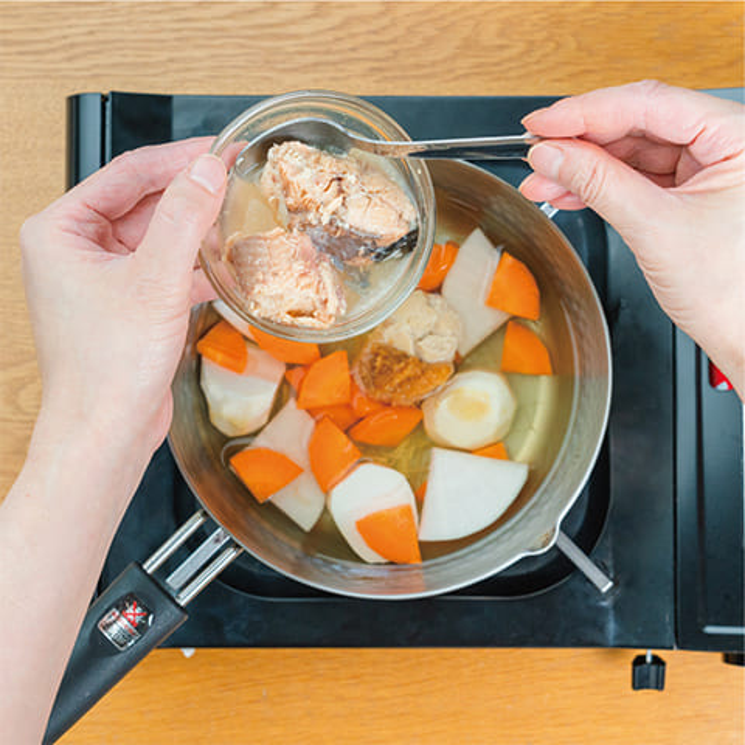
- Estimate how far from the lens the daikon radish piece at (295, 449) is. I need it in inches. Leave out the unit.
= 18.6
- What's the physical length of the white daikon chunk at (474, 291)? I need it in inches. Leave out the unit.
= 2.3
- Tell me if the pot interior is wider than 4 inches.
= Yes
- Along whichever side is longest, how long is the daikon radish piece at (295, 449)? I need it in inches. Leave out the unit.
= 2.4
